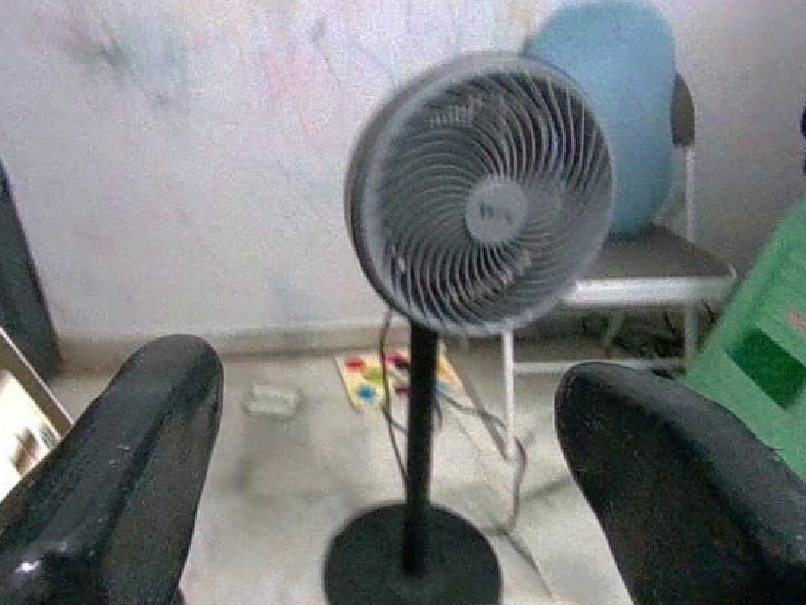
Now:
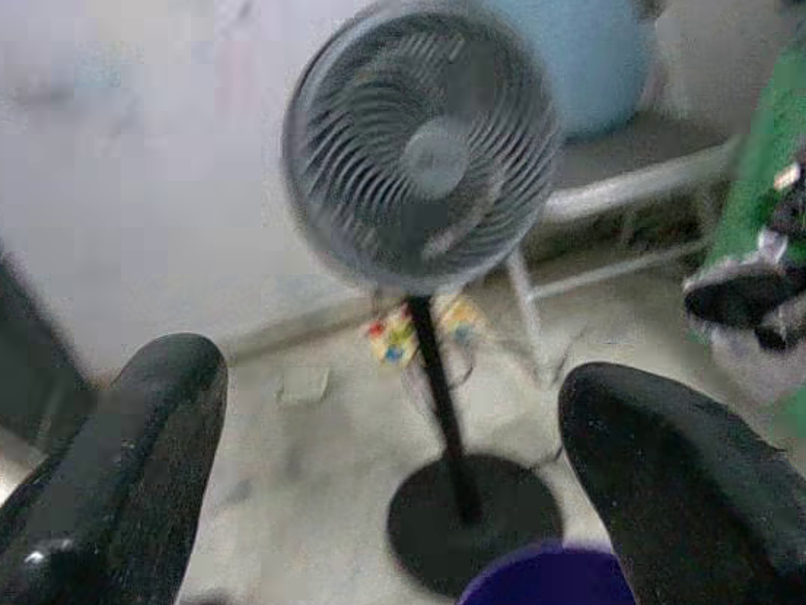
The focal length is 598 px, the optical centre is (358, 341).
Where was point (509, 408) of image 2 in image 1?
[469, 472]
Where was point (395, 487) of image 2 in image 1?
[341, 523]
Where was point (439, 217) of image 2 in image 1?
[475, 267]
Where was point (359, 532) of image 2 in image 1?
[296, 558]
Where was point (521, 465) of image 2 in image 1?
[472, 528]
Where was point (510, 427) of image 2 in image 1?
[466, 490]
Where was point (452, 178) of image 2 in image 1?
[503, 233]
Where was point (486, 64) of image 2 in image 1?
[561, 139]
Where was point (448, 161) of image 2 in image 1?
[504, 216]
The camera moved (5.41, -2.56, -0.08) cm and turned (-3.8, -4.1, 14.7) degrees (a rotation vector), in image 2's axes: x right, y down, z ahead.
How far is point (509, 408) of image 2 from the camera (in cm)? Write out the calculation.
Match in image 1: (469, 472)
Lens distortion: small
With the camera's turn undone = (469, 472) rotated by (3.8, 4.1, -14.7) degrees = (537, 395)
Shift in x = 537 - 509 = 28 px
Pixels from centre = 537 - 358 = 179 px
Depth = (focal length * move right - pixels from centre * move ahead) / shift = (598 * 5.41 - 179 * (-0.08)) / 28 = (3235.18 - (-14.32)) / 28 = 3249.5 / 28 = 116.1 cm
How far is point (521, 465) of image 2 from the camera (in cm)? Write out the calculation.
Match in image 1: (472, 528)
Lens distortion: small
With the camera's turn undone = (472, 528) rotated by (3.8, 4.1, -14.7) degrees = (553, 448)
Shift in x = 553 - 521 = 32 px
Pixels from centre = 553 - 358 = 195 px
Depth = (focal length * move right - pixels from centre * move ahead) / shift = (598 * 5.41 - 195 * (-0.08)) / 32 = (3235.18 - (-15.6)) / 32 = 3250.78 / 32 = 101.6 cm
